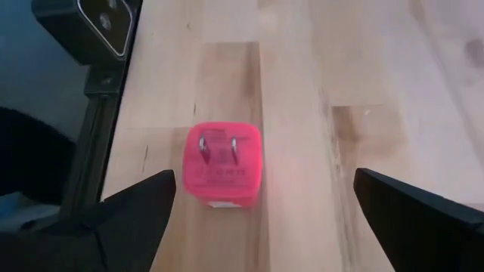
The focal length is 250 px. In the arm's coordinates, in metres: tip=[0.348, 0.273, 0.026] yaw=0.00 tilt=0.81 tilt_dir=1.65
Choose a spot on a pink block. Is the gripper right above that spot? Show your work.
Pink block: at (223, 164)
Where the gripper would land: (270, 193)
Error right in the picture ≈ -0.020 m
Error up in the picture ≈ 0.003 m
Picture right, in the arm's axes = (cos(yaw), sin(yaw)) = (cos(0.00), sin(0.00)) = (1.000, 0.000)
Picture up, in the arm's axes = (-sin(yaw), cos(yaw)) = (0.000, 1.000)
Move = error right × picture right + error up × picture up = -0.020 × (1.000, 0.000) + 0.003 × (0.000, 1.000) = (-0.020, 0.003) m
Goal = tip + move = (0.348, 0.273) + (-0.020, 0.003) = (0.328, 0.276) m
Distance to move = √((-0.020)² + 0.003²) = 0.02022 m
Lined up (within 0.02 m)? 0.02022 ≥ 0.02, so no
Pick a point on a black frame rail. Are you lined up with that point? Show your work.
Black frame rail: at (95, 151)
Where the gripper would land: (270, 193)
Error right in the picture ≈ -0.107 m
Error up in the picture ≈ 0.025 m
Picture right, in the arm's axes = (cos(yaw), sin(yaw)) = (cos(0.00), sin(0.00)) = (1.000, 0.000)
Picture up, in the arm's axes = (-sin(yaw), cos(yaw)) = (0.000, 1.000)
Move = error right × picture right + error up × picture up = -0.107 × (1.000, 0.000) + 0.025 × (0.000, 1.000) = (-0.107, 0.025) m
Goal = tip + move = (0.348, 0.273) + (-0.107, 0.025) = (0.241, 0.298) m
Distance to move = √((-0.107)² + 0.025²) = 0.110 m
Lined up (within 0.02 m)? 0.110 ≥ 0.02, so no
